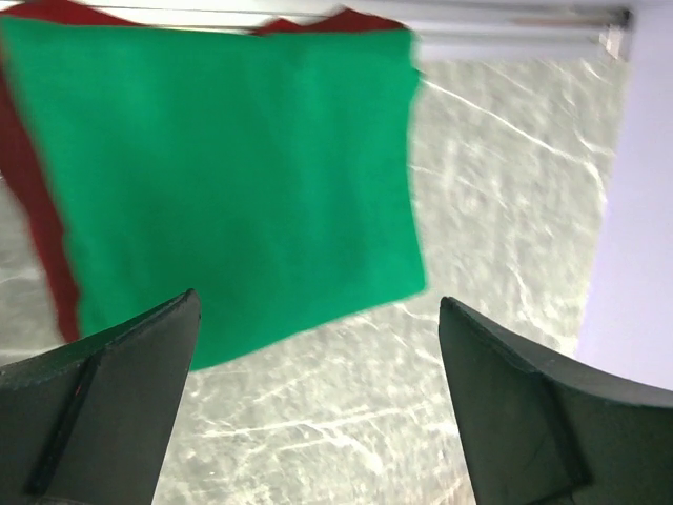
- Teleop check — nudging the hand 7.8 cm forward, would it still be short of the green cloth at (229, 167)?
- yep
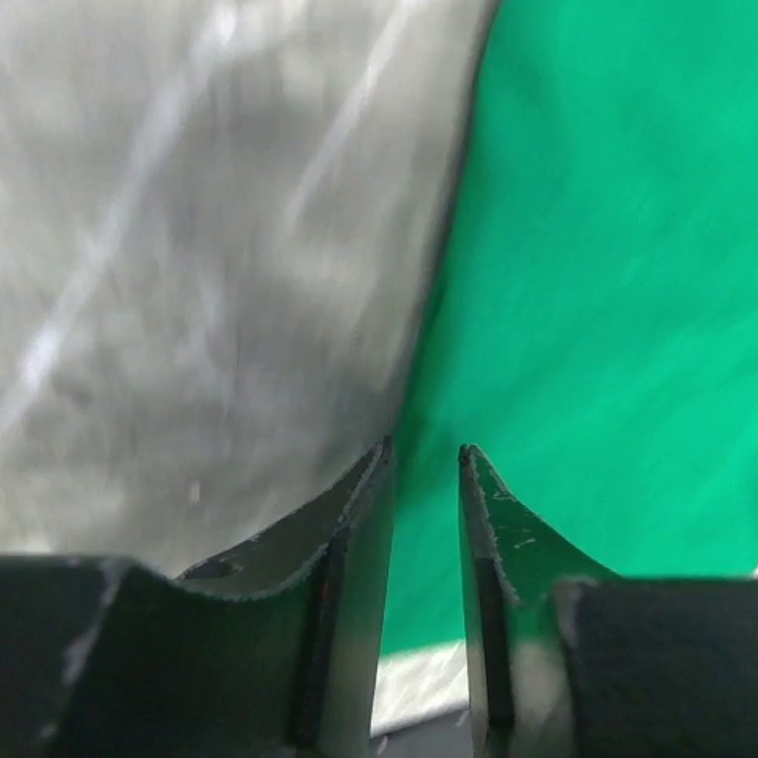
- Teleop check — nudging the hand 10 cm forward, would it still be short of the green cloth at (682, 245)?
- nope
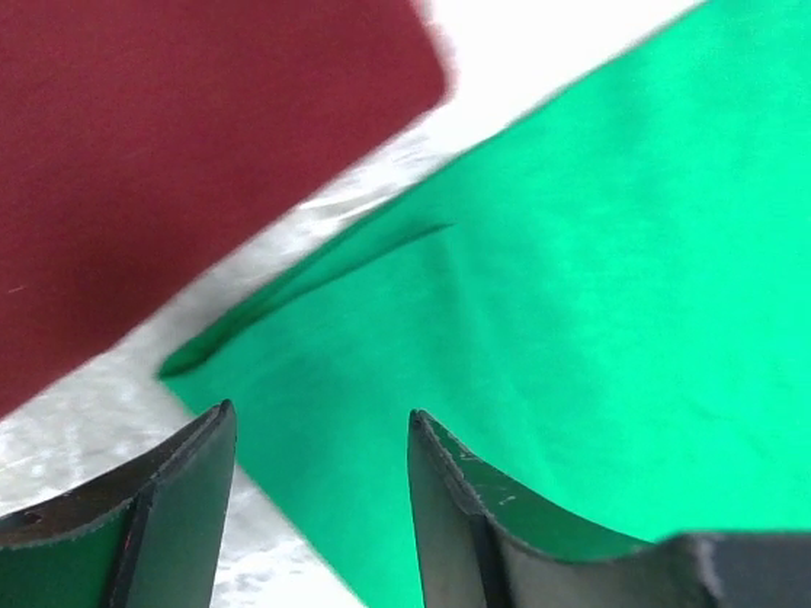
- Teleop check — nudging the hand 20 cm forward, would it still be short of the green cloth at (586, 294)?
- nope
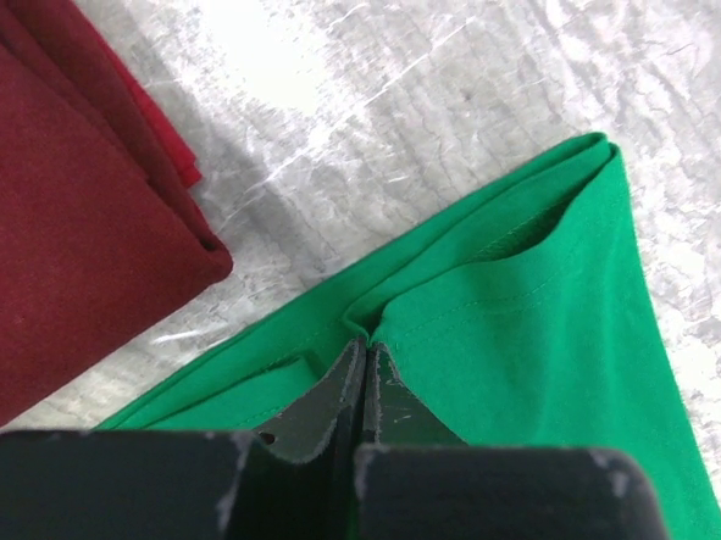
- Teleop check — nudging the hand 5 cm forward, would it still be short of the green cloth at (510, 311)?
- nope
